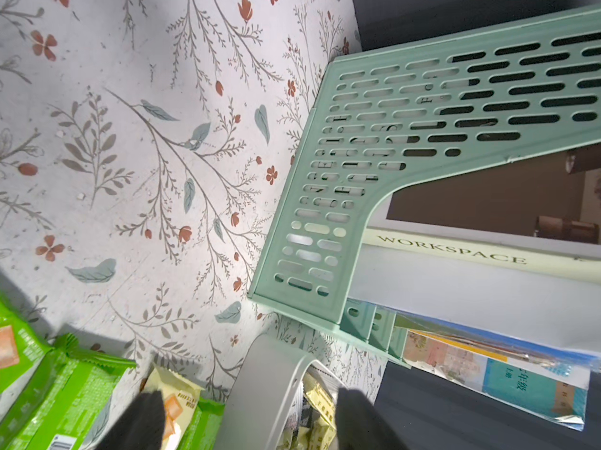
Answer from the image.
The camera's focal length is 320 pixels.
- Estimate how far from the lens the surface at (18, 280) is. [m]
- 0.135 m.
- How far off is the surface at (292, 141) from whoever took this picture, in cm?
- 32.5 cm.
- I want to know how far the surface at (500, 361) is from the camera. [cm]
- 45.3 cm.
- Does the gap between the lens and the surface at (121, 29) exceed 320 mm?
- No.
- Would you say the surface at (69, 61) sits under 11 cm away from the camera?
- No.
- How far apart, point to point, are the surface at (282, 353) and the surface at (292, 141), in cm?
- 19.2 cm.
